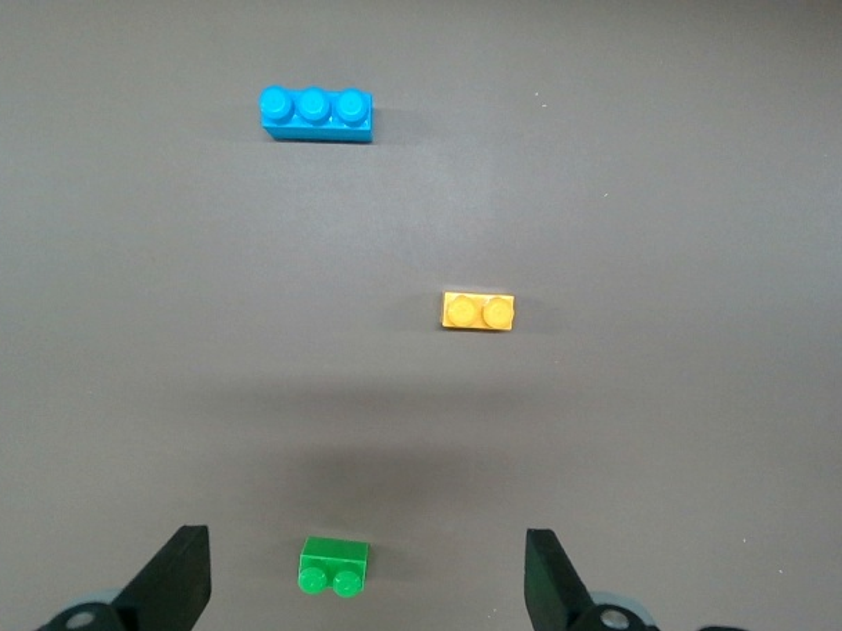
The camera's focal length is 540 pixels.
Where in the image do you see the yellow block, and how far from the camera (in metres)?
(481, 312), 0.475 meters
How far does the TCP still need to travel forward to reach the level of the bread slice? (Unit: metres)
No bread slice visible
distance gripper fingertips→the green brick? (Unit: metres)
About 0.373 meters
Give the vertical distance between the gripper's pointing direction and the blue brick @ (314, 115) in the hand-mounted camera view. (Unit: metres)
0.224 meters up
